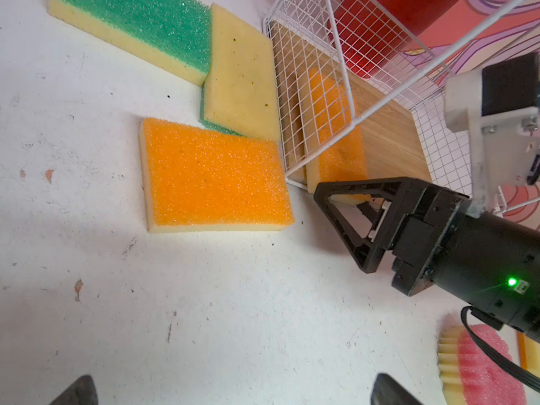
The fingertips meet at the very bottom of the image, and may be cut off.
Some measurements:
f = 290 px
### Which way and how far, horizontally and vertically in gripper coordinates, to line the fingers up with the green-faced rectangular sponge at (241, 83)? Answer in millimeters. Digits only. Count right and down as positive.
[10, -80]

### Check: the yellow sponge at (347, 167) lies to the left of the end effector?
no

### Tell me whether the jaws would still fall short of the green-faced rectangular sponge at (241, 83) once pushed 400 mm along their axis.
no

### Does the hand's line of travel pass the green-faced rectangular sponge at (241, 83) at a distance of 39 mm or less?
no

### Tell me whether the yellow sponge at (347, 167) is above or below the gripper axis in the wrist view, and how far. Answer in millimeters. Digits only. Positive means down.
-12

